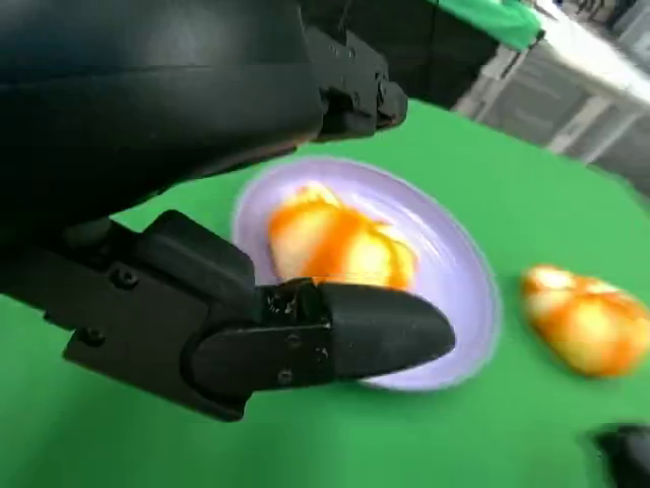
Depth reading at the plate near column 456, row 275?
31.5 centimetres
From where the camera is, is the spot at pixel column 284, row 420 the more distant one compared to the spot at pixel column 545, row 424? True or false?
False
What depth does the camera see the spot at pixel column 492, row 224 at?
40.2 centimetres
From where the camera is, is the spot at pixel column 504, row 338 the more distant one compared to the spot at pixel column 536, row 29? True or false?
False
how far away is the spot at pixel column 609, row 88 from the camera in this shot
100.3 centimetres
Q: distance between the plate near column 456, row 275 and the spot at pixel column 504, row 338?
5.8 centimetres
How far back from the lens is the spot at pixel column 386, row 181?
34.5 centimetres
